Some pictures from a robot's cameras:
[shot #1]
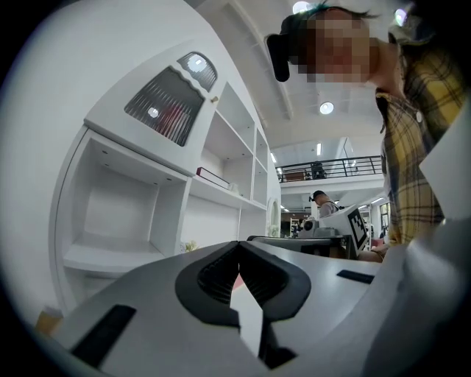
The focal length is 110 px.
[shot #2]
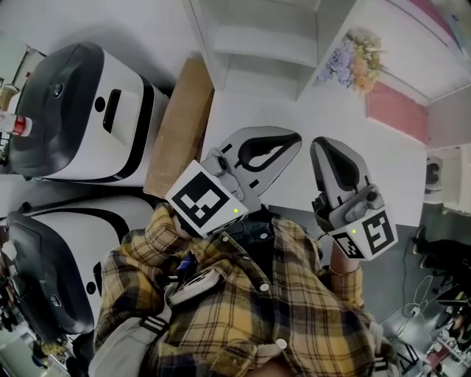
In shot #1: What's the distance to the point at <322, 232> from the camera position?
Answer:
Approx. 0.132 m.
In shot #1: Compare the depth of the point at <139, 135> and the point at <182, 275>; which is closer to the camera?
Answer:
The point at <182, 275>.
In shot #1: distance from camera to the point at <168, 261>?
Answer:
Approx. 0.063 m.
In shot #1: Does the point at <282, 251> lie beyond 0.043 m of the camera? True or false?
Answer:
True.
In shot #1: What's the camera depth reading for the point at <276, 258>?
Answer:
Approx. 0.070 m.
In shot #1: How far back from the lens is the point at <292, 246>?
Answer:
Approx. 0.112 m.
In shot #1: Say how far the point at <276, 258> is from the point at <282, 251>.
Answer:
Approx. 0.012 m.
